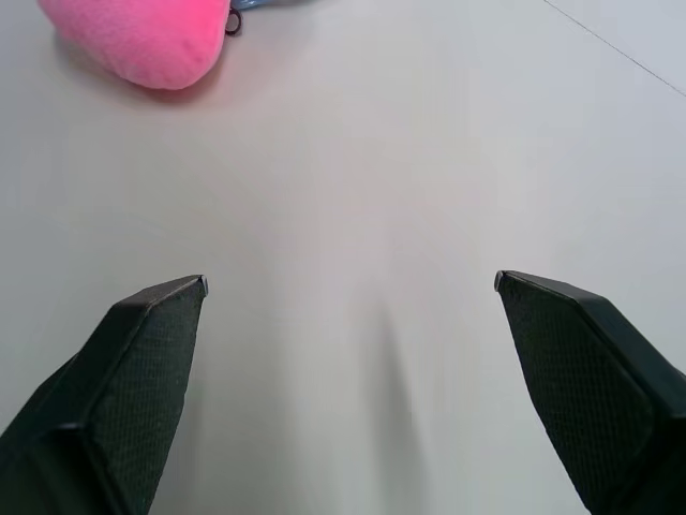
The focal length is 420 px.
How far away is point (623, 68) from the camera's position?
275mm

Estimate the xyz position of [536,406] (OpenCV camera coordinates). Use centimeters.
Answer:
(4.0, 3.0, 8.5)

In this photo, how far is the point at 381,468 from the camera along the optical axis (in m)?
0.146

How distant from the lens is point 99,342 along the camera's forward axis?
0.212ft

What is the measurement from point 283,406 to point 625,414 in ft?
0.383

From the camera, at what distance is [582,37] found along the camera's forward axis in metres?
0.288

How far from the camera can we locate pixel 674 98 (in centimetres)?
26.3

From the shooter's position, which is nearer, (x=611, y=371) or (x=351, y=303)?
(x=611, y=371)

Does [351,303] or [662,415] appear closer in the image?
[662,415]

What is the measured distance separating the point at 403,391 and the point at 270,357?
5.2cm

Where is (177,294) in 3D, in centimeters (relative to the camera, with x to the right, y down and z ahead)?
(-3.2, 0.8, 8.5)

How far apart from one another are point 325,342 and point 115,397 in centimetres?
11.2

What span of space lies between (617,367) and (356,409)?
108mm

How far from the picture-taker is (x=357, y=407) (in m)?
0.156

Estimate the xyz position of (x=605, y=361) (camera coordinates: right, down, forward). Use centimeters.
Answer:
(4.1, 1.6, 6.3)

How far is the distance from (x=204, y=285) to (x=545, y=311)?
0.254 feet

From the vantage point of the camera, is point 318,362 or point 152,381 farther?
point 318,362

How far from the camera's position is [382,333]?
0.554 ft

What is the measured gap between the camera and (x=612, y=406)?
0.204 ft

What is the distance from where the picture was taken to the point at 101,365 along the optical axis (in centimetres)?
6.1

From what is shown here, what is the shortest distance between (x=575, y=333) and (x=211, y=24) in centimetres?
19.7
